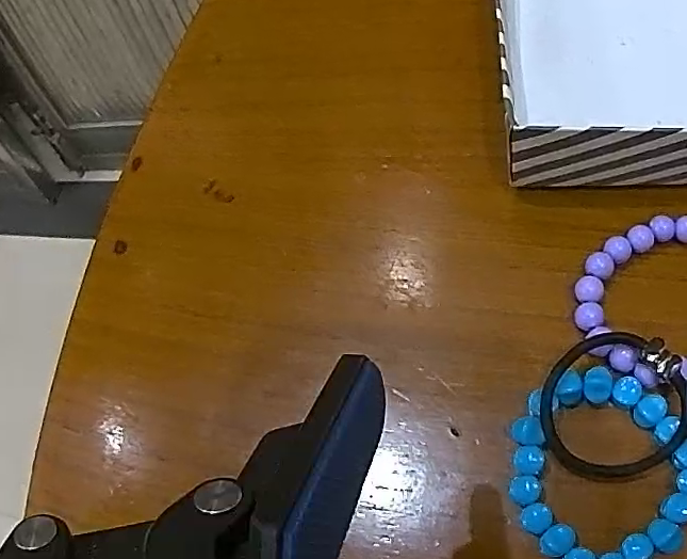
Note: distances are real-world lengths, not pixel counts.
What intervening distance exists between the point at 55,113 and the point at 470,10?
4.090 ft

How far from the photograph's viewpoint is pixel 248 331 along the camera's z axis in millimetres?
235

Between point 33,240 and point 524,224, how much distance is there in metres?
1.435

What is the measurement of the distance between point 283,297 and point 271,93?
0.330 feet

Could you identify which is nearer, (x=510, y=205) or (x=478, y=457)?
(x=478, y=457)

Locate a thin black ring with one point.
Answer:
[612, 408]

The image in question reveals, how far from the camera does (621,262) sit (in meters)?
0.206

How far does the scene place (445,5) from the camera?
0.288 meters

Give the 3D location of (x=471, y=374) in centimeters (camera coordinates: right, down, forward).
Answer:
(4.0, 3.1, 20.7)

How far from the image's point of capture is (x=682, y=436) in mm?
174

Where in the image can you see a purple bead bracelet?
(680, 290)

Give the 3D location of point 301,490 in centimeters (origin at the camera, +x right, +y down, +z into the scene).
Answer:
(-0.7, 2.8, 8.7)

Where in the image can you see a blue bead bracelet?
[605,477]

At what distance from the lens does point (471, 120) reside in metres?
0.252

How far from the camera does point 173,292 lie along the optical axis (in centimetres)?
25.0

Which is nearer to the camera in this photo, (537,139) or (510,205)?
(537,139)

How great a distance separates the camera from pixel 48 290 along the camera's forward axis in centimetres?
134.0

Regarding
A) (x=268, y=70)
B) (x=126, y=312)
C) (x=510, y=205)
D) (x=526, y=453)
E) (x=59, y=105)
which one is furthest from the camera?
(x=59, y=105)

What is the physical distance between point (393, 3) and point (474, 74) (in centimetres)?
6.4

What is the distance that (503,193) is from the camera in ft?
0.768
